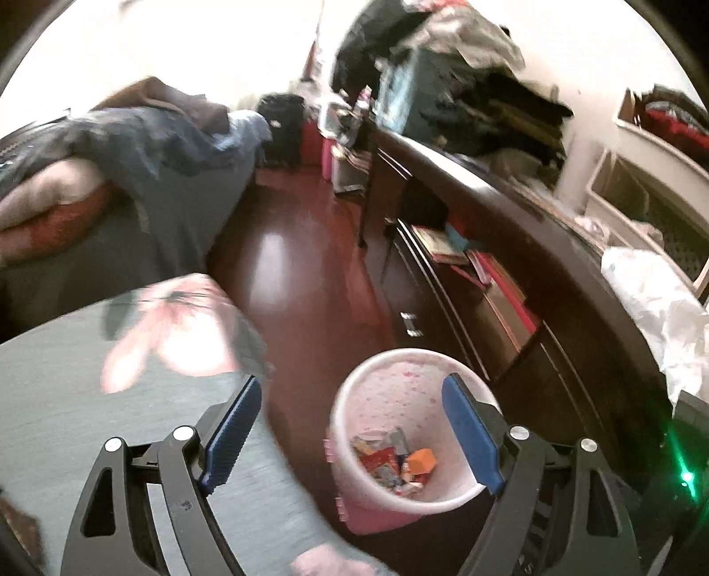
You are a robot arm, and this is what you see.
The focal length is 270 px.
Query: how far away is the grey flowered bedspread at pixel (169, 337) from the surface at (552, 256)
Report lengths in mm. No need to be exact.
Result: 462
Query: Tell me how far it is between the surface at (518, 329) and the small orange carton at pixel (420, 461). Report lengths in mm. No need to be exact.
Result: 340
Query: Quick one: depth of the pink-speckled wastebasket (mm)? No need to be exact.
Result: 329
